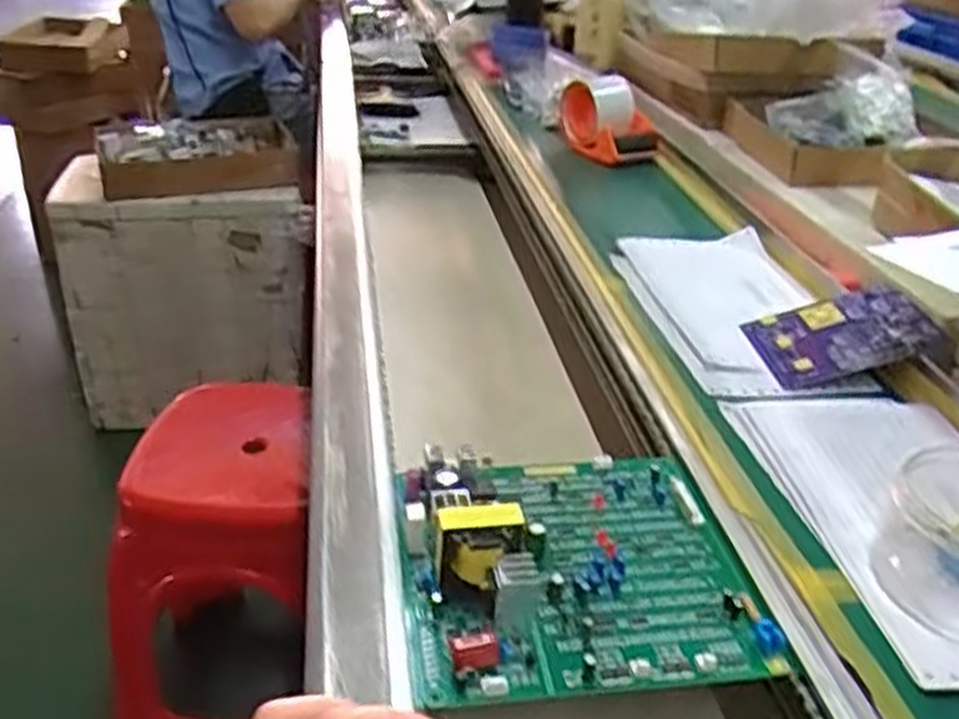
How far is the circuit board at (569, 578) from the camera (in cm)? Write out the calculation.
Edge pixels: (411, 642), (788, 644)
Physical span: about 20.3 cm
Apparent span = sqrt((788 - 411)^2 + (644 - 642)^2) = 377 px
Focal length: about 900 px
Distance = focal length * physical span / apparent span = 900 * 20.3 / 377 = 48.5 cm
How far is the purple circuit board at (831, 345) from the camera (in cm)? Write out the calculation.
Edge pixels: (762, 361), (928, 314)
Physical span: about 13.2 cm
Apparent span = sqrt((928 - 762)^2 + (361 - 314)^2) = 173 px
Distance = focal length * physical span / apparent span = 900 * 13.2 / 173 = 68.7 cm
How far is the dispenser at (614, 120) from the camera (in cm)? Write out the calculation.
Edge pixels: (561, 131), (656, 131)
Physical span: about 12.0 cm
Apparent span = 656 - 561 = 95 px
Distance = focal length * physical span / apparent span = 900 * 12.0 / 95 = 113.7 cm
